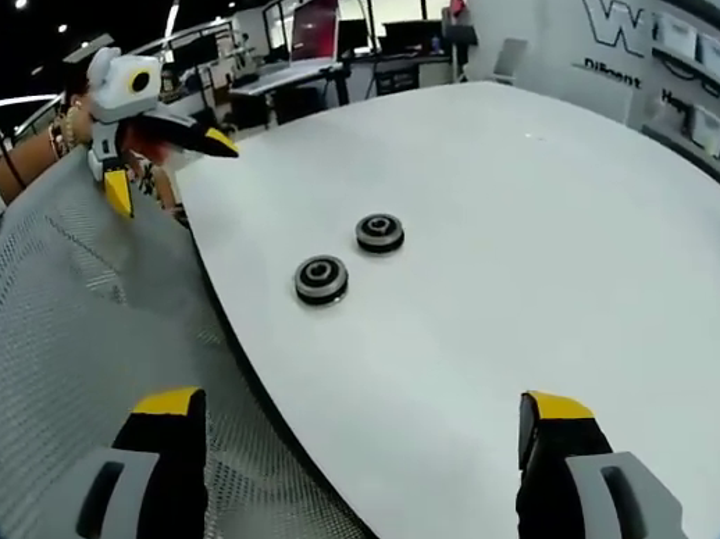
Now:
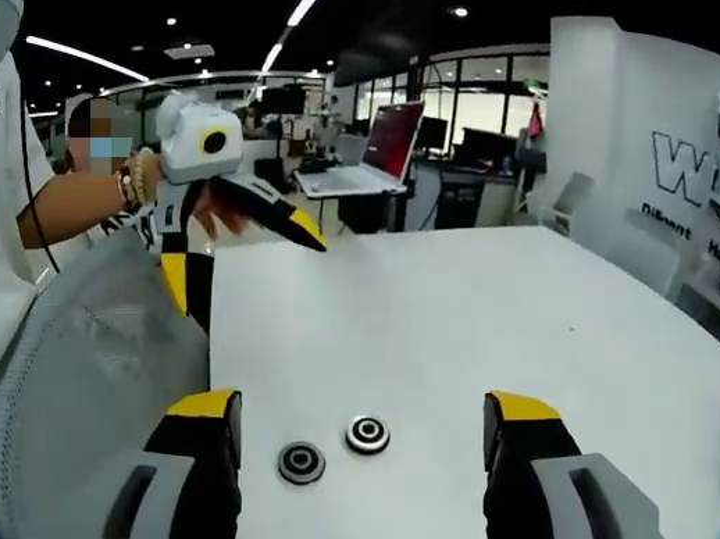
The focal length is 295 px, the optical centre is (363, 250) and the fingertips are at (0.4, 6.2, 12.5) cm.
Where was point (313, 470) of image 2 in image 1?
[335, 279]
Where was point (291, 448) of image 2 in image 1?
[305, 264]
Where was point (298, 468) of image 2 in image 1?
[318, 281]
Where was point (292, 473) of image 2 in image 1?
[312, 287]
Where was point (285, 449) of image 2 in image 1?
[300, 268]
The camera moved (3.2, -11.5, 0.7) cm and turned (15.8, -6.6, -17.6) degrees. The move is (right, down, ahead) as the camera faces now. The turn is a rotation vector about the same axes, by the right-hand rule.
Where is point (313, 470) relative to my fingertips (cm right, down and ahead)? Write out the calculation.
Same point in image 1: (335, 279)
Lens distortion: too large to triangulate
Depth by eye ≈ 20.0 cm
Right of the camera ≈ -4.3 cm
Down from the camera ≈ 19.1 cm
From the fingertips = (right, down, depth) - fingertips = (-4.3, 19.1, 20.0) - (0.4, 6.2, 12.5) = (-4.7, 12.9, 7.5) cm
Between the fingers? no
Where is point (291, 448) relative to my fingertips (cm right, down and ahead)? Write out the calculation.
Same point in image 1: (305, 264)
Lens distortion: too large to triangulate
Depth by eye ≈ 21.8 cm
Right of the camera ≈ -6.6 cm
Down from the camera ≈ 17.9 cm
From the fingertips = (right, down, depth) - fingertips = (-6.6, 17.9, 21.8) - (0.4, 6.2, 12.5) = (-7.0, 11.7, 9.3) cm
Between the fingers? no
